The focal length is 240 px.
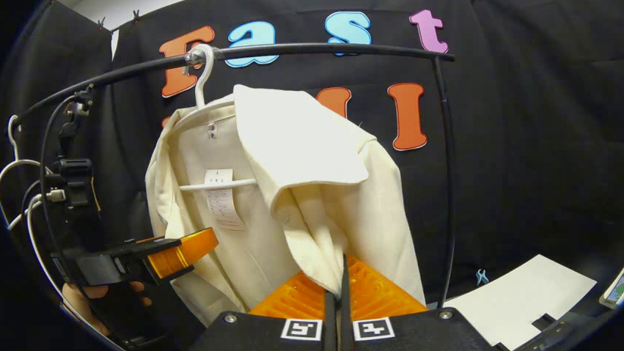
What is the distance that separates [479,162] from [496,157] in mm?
138

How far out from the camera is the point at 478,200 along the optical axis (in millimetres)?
1010

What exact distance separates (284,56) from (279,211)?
3.004 ft

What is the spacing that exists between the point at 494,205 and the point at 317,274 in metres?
1.368

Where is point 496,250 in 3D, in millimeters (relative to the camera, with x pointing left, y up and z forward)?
(-1148, -604, 1082)

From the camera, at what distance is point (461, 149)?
37.44 inches

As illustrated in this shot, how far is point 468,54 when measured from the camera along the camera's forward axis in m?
0.844

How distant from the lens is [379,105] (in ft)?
2.964

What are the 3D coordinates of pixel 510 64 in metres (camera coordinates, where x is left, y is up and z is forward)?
(-1.068, 0.646, 0.772)

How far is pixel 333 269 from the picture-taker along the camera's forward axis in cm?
12.4

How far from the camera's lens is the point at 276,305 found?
0.093 meters

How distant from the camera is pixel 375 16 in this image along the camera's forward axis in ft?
2.660

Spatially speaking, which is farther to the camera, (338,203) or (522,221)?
(522,221)

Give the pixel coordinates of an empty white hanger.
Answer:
(12,170)

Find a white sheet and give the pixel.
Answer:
(519, 306)

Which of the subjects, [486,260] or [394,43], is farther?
[486,260]

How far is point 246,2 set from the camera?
785 millimetres

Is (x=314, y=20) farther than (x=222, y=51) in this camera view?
Yes

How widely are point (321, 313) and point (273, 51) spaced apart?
33.7 cm

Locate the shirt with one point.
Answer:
[303, 173]
